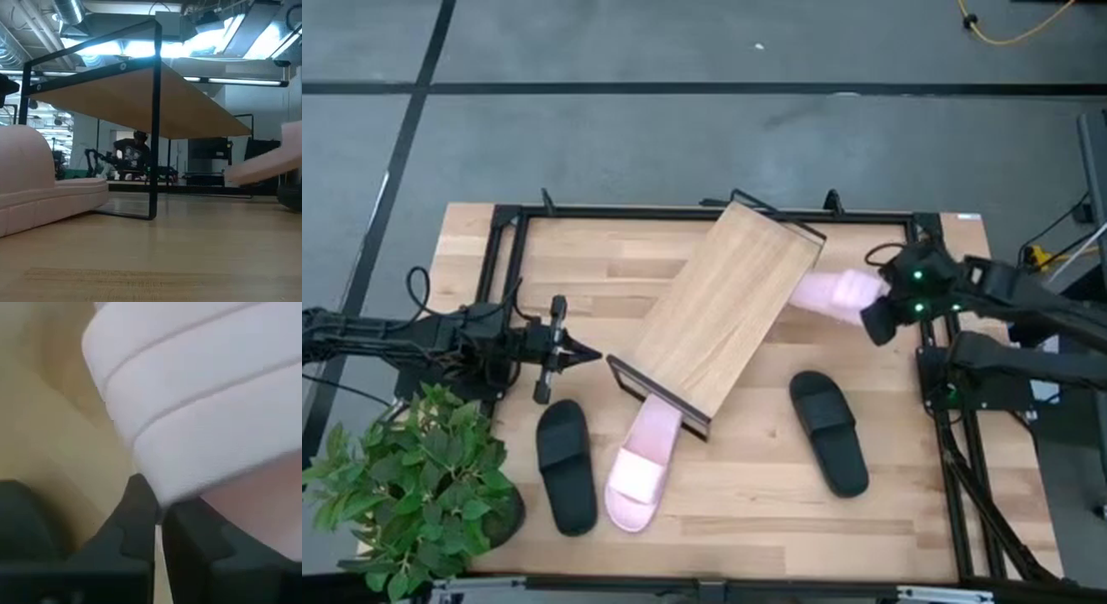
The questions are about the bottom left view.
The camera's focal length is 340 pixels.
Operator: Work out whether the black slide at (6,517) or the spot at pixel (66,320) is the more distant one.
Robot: The spot at pixel (66,320)
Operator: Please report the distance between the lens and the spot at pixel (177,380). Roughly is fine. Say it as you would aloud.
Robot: Ten centimetres
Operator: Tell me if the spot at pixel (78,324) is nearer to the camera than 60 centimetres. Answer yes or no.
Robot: Yes
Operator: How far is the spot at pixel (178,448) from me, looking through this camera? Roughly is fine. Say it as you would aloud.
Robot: Nine centimetres
